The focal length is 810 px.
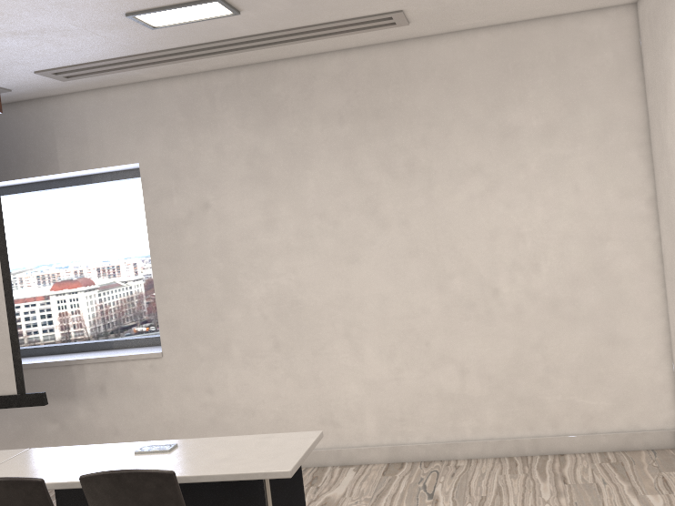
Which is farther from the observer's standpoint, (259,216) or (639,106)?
(259,216)

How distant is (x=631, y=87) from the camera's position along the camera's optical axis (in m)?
5.27

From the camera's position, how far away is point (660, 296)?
5308mm

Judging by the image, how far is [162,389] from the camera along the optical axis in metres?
6.06

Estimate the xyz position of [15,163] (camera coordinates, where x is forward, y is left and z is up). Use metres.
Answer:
(6.20, 2.48, 0.69)

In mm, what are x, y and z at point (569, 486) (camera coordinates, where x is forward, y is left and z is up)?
(4843, -1390, -1401)

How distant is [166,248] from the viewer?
6.00 meters

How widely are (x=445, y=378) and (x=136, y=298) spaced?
102 inches

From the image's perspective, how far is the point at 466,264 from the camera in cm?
555

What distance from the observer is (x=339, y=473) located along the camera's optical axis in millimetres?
5606

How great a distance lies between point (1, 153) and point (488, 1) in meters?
3.84

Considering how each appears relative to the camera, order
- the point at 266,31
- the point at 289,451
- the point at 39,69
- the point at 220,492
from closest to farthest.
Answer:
the point at 289,451 → the point at 220,492 → the point at 266,31 → the point at 39,69

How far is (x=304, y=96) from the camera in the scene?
5712 millimetres

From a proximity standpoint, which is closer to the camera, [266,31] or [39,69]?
[266,31]

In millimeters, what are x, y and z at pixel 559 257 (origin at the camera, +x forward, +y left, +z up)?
(5422, -1497, -27)

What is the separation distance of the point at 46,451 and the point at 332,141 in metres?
2.84

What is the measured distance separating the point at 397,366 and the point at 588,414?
1322 mm

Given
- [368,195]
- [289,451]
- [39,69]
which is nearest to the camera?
[289,451]

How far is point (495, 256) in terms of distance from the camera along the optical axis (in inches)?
217

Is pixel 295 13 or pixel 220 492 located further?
pixel 295 13

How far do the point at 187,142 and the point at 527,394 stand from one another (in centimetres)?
301

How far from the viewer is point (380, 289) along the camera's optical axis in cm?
568

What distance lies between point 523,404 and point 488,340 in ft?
1.62
